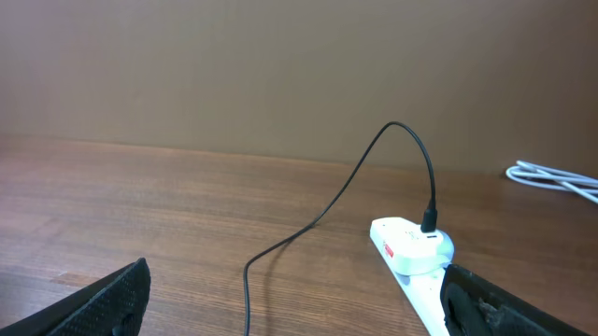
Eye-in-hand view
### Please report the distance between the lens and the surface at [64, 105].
Approx. 67.7 cm

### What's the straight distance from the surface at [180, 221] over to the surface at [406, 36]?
Approx. 46.6 cm

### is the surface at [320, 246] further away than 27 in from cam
Nope

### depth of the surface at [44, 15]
Approx. 59.4 cm

